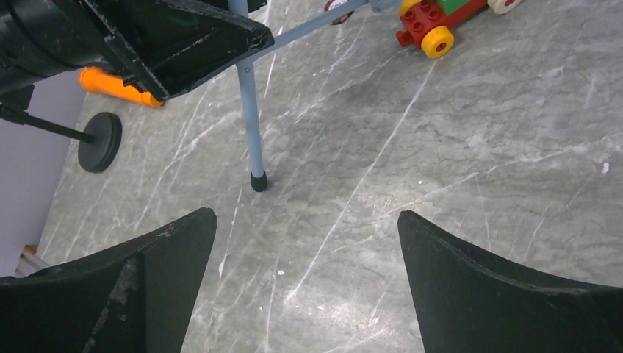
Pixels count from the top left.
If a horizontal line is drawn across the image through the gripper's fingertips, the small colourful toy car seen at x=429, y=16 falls above it.
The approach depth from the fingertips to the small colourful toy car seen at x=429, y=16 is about 8.3 inches.
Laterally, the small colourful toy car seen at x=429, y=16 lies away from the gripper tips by 4.2 inches to the right.
